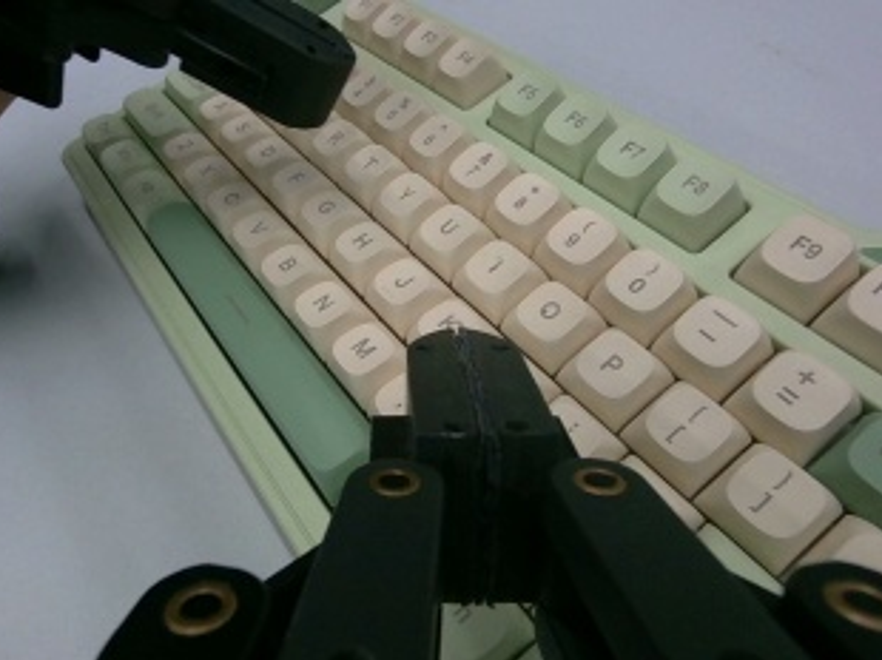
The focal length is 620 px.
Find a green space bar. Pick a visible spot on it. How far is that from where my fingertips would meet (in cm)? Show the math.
Where the fingertips would meet: at (451, 377), depth ≈ 11.2 cm
Green space bar: at (322, 425), depth ≈ 14.1 cm
Ahead = object depth - fingertip depth = 14.1 - 11.2 = 2.9 cm
Right of the fingertips ≈ -2.7 cm
Down from the fingertips ≈ 1.3 cm
Straight-line distance = sqrt(ahead^2 + right^2 + down^2) = sqrt(2.9^2 + (-2.7)^2 + 1.3^2) = 4.2 cm
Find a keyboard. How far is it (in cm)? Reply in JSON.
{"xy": [761, 345], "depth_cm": 12.3}
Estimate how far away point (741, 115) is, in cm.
20.6
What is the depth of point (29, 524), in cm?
17.4
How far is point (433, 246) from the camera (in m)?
0.161
